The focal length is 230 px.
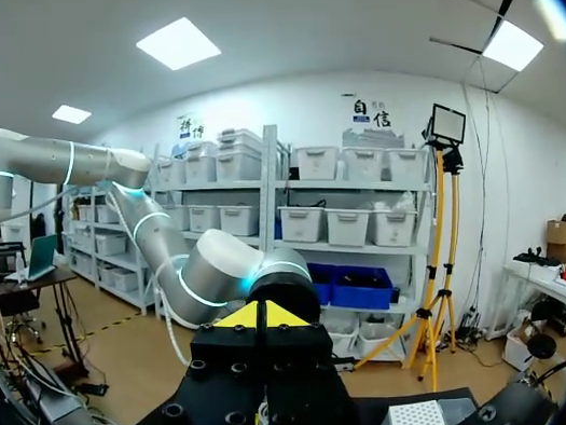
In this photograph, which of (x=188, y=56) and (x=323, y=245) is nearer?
(x=323, y=245)

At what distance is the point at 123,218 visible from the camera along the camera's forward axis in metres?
0.454

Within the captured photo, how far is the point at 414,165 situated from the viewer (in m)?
1.331

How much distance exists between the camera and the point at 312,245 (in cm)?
149.1

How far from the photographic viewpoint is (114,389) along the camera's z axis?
2.642ft

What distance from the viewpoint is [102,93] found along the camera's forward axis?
1948 mm

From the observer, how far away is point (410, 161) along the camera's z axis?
1.340 meters

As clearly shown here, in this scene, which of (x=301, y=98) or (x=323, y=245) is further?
(x=301, y=98)

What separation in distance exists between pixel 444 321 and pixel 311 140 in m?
2.202

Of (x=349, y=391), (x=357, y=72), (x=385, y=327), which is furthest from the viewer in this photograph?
(x=357, y=72)

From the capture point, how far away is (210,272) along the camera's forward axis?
0.316 meters

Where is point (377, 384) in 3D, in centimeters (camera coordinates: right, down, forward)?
(68.9, 116.4, 113.3)

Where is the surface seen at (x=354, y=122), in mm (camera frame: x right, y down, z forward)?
(680, -846, 1958)

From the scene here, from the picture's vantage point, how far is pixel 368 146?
1.914 metres

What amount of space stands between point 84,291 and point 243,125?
3043mm

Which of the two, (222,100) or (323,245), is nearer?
(323,245)

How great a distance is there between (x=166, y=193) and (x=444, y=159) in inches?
107.16

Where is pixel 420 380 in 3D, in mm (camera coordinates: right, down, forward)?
(1028, 1168, 1063)

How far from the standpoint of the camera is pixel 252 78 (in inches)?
86.34

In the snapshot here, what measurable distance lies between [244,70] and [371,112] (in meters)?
1.354

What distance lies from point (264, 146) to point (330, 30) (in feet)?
3.827

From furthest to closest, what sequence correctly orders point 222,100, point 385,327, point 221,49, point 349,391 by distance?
point 222,100 > point 221,49 > point 385,327 > point 349,391
